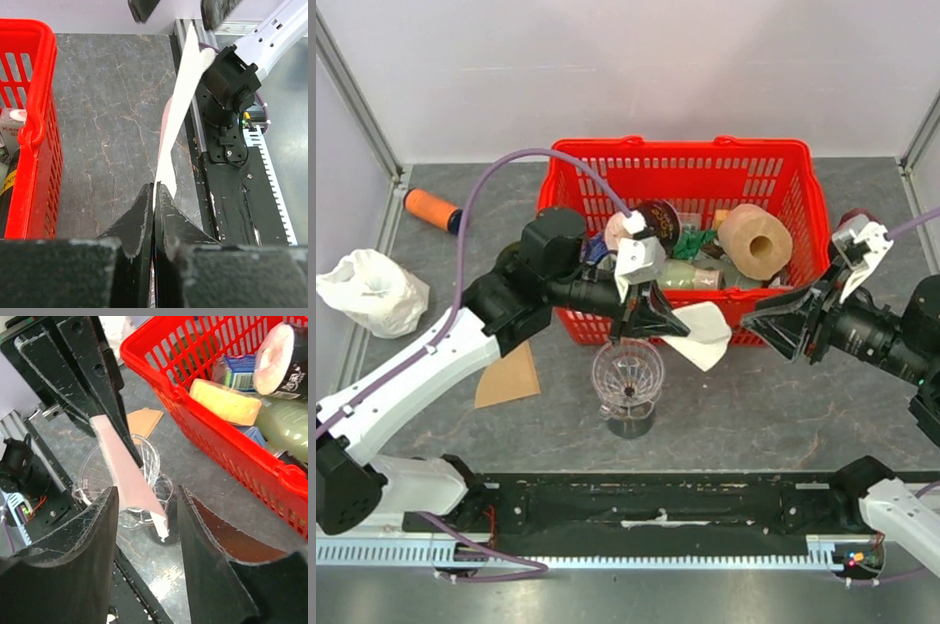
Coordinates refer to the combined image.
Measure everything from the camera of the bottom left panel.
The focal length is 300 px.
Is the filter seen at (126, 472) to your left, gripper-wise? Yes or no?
yes
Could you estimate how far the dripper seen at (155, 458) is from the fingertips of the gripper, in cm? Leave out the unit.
20.4
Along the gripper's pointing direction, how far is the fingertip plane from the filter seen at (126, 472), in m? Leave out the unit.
0.050
